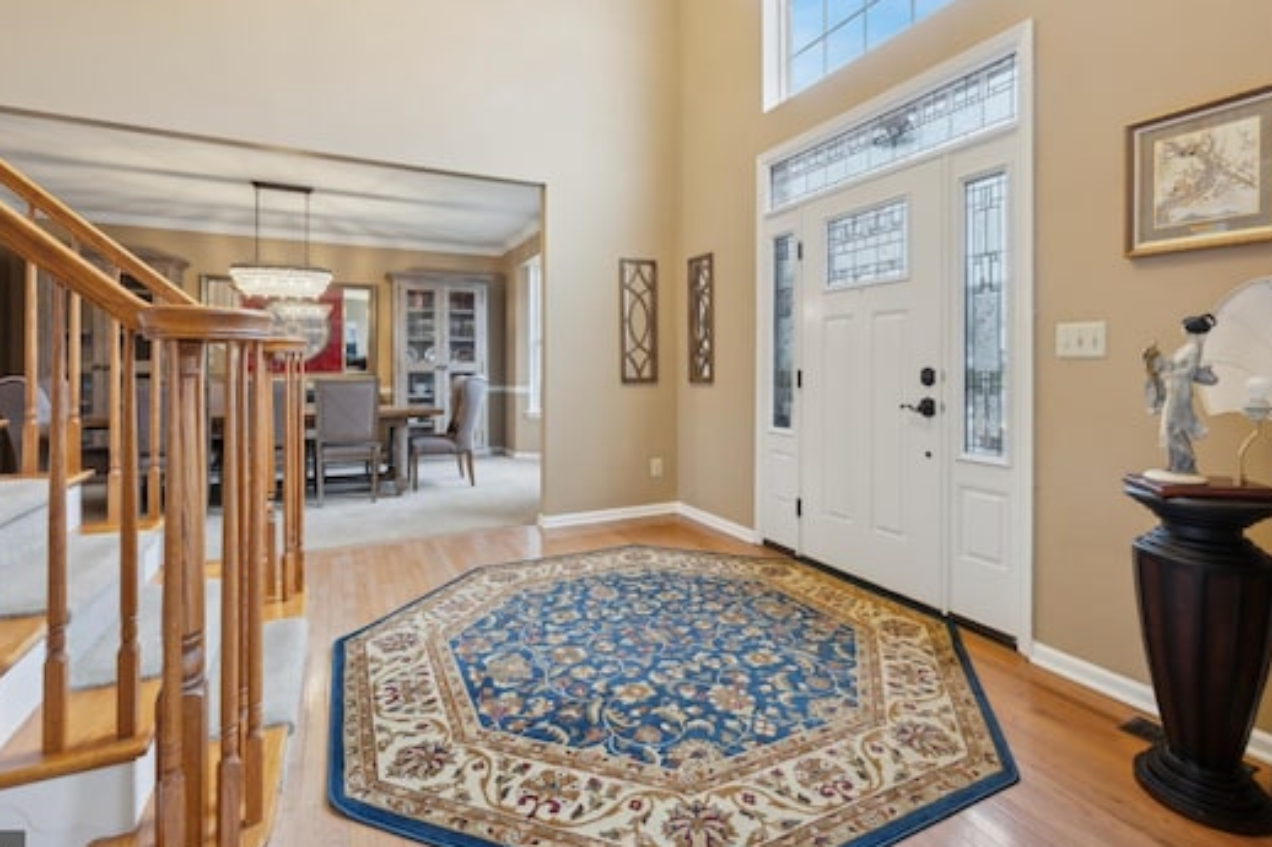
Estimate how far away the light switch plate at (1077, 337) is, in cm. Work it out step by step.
Edge pixels: (1054, 339), (1106, 339)
Physical span ≈ 18.0 cm
Span in pixels = 1106 - 1054 = 52 px
Focal length ≈ 650 px
Depth = focal length * physical span / span in pixels = 650 * 18.0 / 52 = 225.0 cm
